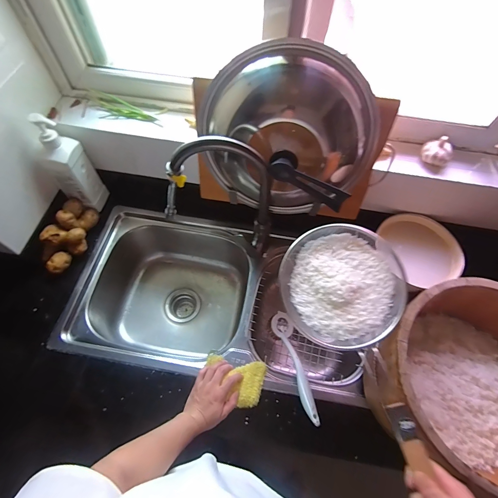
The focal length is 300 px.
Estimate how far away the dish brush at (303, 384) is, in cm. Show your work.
Opposite edges: (275, 314), (319, 424)
True span parallel to the image plane ≈ 27.6 cm
Span in the image = sqrt((319 - 275)^2 + (424 - 314)^2) = 118 px
Distance = focal length * true span / span in the image = 300 * 27.6 / 118 = 70.2 cm
